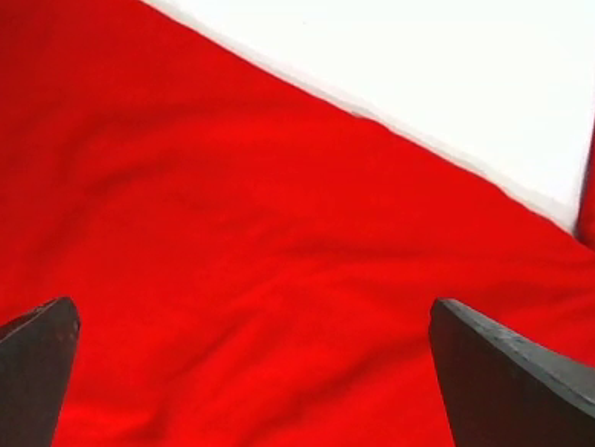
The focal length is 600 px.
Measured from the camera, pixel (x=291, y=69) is 0.277 m away.
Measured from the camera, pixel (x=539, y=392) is 0.094 m away.
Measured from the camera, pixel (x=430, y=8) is 0.311 m away.
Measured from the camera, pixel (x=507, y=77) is 0.343 m away.
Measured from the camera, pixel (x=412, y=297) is 0.332 m away.
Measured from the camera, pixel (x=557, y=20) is 0.356 m away.
